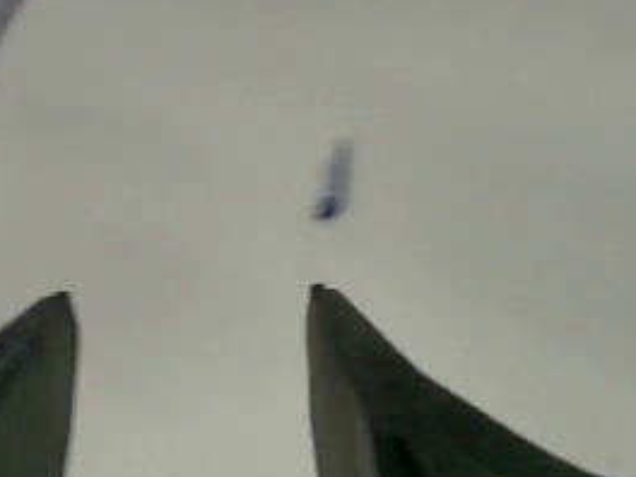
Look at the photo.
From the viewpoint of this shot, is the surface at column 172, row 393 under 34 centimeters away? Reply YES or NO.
NO
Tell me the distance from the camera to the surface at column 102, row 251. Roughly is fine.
59 centimeters
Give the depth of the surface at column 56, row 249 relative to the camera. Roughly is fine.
61 centimeters
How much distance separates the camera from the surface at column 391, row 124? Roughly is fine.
53 centimeters
